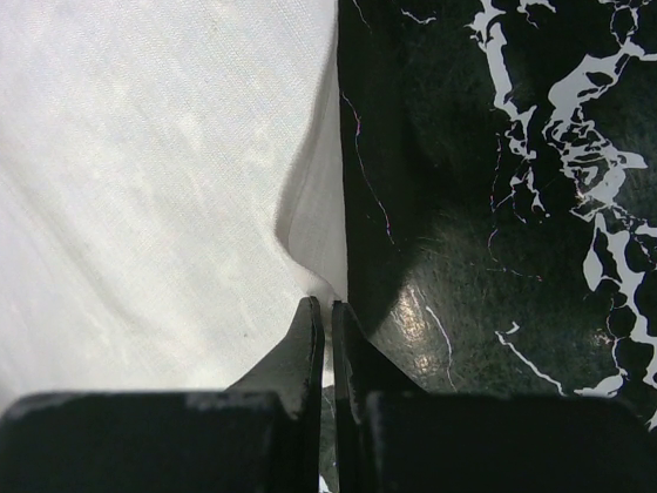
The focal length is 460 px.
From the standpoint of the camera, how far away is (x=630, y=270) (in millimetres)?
168

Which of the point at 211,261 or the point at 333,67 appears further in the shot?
the point at 211,261

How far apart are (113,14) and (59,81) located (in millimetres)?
58

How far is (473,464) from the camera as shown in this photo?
1.21 inches

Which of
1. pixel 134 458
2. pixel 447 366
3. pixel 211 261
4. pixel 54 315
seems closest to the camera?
pixel 134 458

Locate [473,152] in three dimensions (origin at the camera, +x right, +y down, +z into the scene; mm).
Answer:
(57, -37, 179)

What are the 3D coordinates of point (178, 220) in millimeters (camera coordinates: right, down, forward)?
(-83, -15, 255)

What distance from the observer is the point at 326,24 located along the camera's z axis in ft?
0.61

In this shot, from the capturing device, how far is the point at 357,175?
0.20 meters

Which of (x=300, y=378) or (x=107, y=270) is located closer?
(x=300, y=378)

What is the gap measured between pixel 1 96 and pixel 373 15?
24.5 cm

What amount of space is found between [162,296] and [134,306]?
1.13 inches

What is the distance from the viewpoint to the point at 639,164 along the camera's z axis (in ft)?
0.51

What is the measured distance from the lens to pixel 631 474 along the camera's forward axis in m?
0.03

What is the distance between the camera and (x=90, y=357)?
333mm

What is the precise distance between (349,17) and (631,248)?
13.9cm

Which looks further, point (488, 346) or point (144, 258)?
point (144, 258)

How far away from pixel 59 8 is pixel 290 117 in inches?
5.82

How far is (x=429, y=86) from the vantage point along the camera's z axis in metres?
0.18

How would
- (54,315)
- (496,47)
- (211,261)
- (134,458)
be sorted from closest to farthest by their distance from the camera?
(134,458)
(496,47)
(211,261)
(54,315)

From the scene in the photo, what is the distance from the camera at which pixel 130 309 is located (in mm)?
297

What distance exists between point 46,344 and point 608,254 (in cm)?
37.9

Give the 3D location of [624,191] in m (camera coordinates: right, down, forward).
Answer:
(0.106, -0.019, 0.161)
